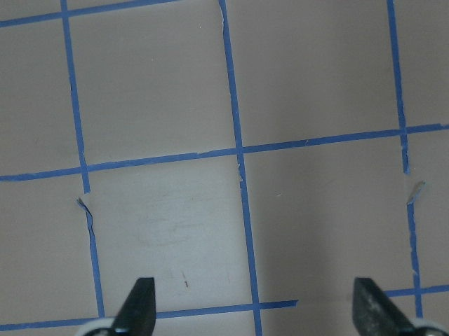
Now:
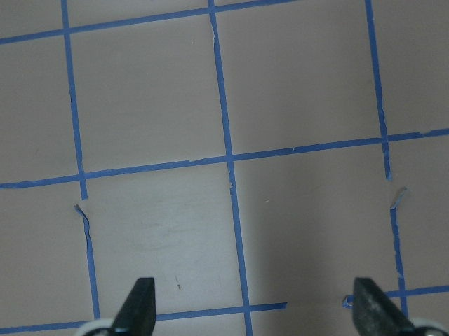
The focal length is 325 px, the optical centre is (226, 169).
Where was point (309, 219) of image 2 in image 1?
[322, 214]
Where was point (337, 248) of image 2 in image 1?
[351, 245]
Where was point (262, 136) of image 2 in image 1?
[274, 127]
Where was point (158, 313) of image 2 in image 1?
[164, 311]
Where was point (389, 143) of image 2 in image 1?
[408, 135]
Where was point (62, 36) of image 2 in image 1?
[60, 20]
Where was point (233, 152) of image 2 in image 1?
[244, 145]
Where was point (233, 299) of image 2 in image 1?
[243, 297]
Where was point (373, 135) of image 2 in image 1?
[391, 127]
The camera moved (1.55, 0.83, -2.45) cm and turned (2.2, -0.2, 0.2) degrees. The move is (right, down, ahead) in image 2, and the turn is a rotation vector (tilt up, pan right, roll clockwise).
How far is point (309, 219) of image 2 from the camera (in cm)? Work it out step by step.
Match in image 1: (322, 214)
Lens distortion: small
Corrected for the turn = (322, 214) rotated by (-2.2, 0.2, -0.2) degrees = (324, 227)
Parallax in x = 324 − 309 = 15 px
Pixels from centre = 324 − 226 = 98 px
Depth = (focal length × move right − pixels from centre × move ahead) / parallax = (325 × 1.55 − 98 × (-2.45)) / 15 = (503.75 − (-240.1)) / 15 = 743.85 / 15 = 49.6 cm
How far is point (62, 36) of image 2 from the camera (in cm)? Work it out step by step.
Match in image 1: (60, 20)
Lens distortion: small
Corrected for the turn = (60, 20) rotated by (-2.2, 0.2, -0.2) degrees = (64, 36)
Parallax in x = 64 − 62 = 2 px, too small to triangulate
Depth by eye ≈ 52.6 cm
